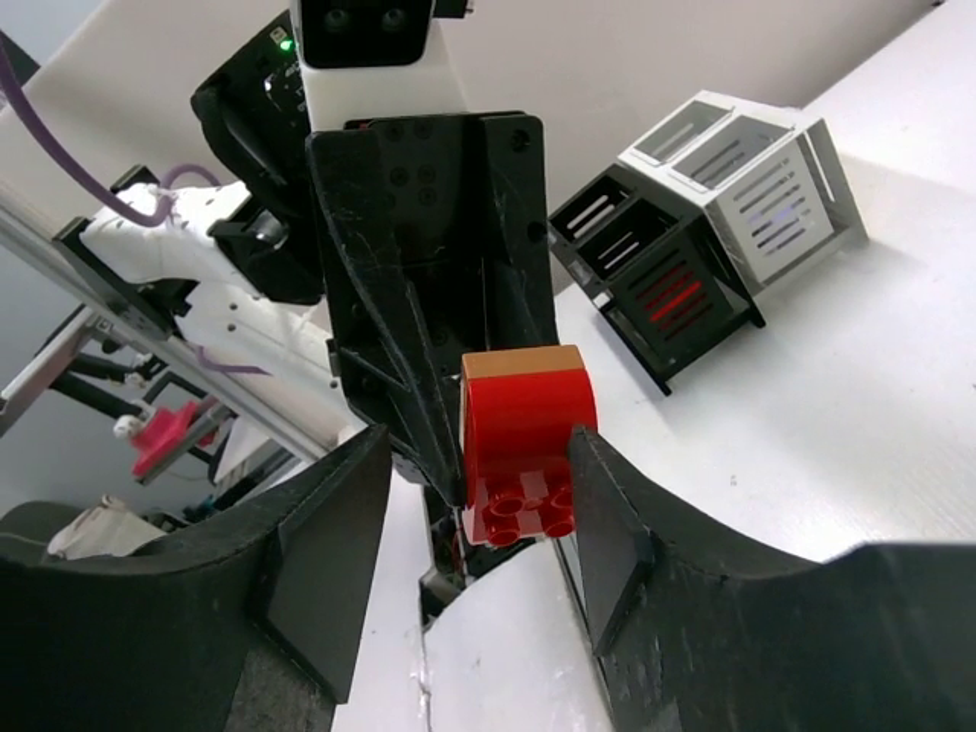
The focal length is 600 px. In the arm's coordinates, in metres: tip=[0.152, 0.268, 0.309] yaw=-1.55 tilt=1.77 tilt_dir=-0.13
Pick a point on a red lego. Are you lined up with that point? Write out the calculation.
Red lego: pixel (526, 443)
Where the gripper would land if it went straight down: (513, 473)
Offset right in the picture ≈ 0.010 m
Offset up in the picture ≈ -0.002 m
Picture right, in the arm's axes = (cos(yaw), sin(yaw)) = (cos(-1.55), sin(-1.55)) = (0.021, -1.000)
Picture up, in the arm's axes = (-sin(yaw), cos(yaw)) = (1.000, 0.021)
Move = offset right * picture right + offset up * picture up = 0.010 * (0.021, -1.000) + (-0.002) * (1.000, 0.021) = (-0.002, -0.010) m
Goal = tip + move = (0.152, 0.268) + (-0.002, -0.010) = (0.150, 0.258) m
Distance to move = sqrt((-0.002)^2 + (-0.010)^2) = 0.010 m
Lined up (within 0.02 m)? 0.010 < 0.02, so yes
